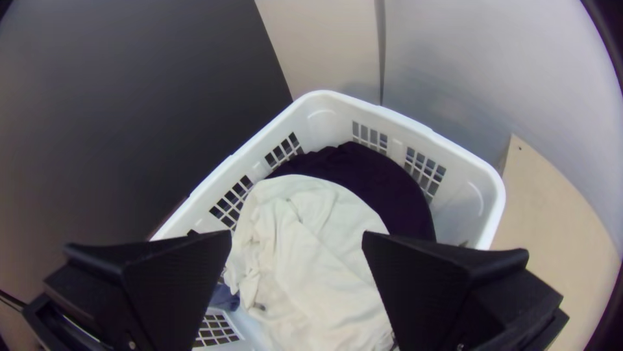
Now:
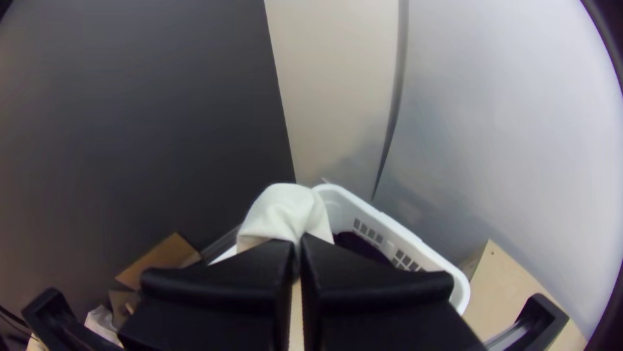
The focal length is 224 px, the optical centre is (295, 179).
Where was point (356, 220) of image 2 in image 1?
[354, 123]
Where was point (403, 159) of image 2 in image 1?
[402, 69]
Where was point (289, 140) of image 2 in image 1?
[287, 84]
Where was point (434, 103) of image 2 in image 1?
out of view
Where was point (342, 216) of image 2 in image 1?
[339, 124]
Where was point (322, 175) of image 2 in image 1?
hidden
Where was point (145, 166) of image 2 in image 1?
[141, 130]
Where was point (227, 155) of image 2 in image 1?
[224, 107]
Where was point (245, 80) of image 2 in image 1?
[229, 29]
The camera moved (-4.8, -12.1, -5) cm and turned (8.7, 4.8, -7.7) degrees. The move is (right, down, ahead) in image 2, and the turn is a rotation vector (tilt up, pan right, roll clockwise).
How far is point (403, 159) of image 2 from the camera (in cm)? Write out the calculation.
In image 1: (402, 69)
Lens distortion: too large to triangulate
Depth by eye ≈ 62.1 cm
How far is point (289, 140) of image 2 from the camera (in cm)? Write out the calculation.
In image 1: (287, 84)
Lens distortion: too large to triangulate
Depth by eye ≈ 120.2 cm
